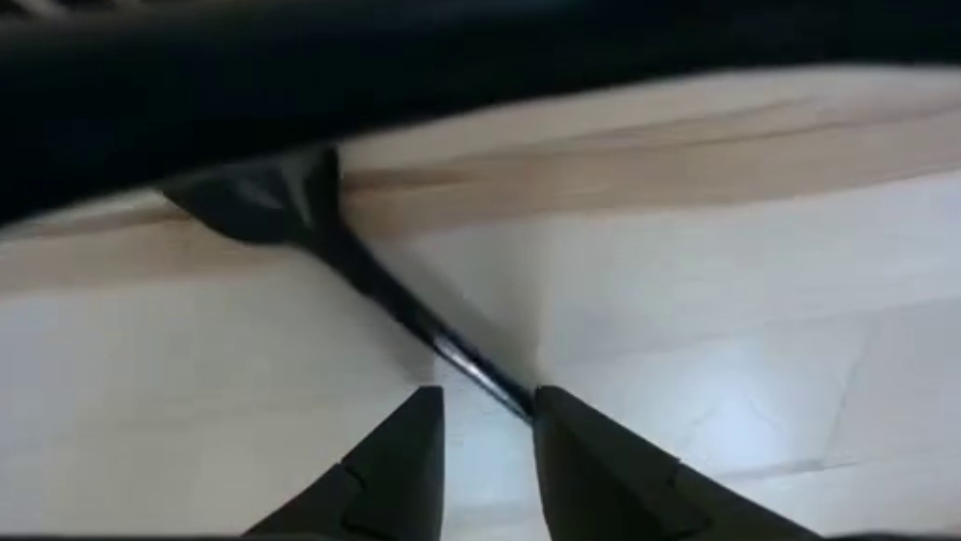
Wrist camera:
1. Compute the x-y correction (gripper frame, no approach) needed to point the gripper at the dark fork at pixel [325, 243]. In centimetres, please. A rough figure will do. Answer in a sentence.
The sideways and vertical offset from the gripper's axis to the dark fork at pixel [325, 243] is 3 centimetres left and 3 centimetres up.
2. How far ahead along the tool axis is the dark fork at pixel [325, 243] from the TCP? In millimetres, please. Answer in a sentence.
Moving straight along its axis, the tool tip reaches the level of the dark fork at pixel [325, 243] after 7 millimetres.
